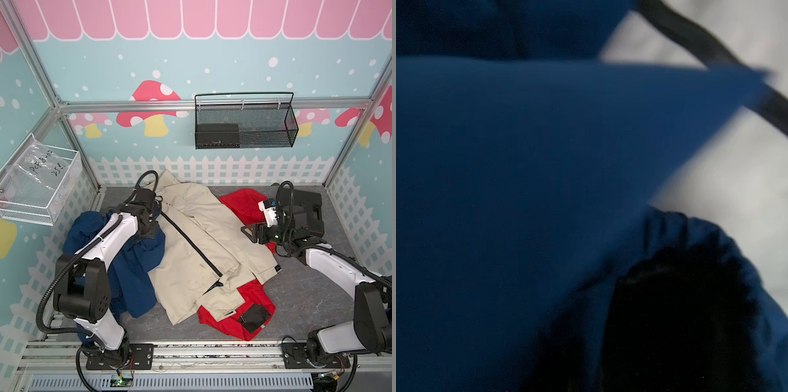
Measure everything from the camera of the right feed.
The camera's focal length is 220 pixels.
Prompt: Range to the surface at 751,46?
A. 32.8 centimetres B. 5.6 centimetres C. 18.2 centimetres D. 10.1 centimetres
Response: D.

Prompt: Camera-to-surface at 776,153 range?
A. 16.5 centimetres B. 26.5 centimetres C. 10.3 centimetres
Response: C.

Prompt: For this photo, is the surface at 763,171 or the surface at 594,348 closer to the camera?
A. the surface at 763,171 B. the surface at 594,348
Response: B.

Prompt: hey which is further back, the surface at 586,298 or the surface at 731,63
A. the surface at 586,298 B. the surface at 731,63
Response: B.

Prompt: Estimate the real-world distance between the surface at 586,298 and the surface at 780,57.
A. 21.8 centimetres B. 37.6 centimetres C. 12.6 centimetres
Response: C.

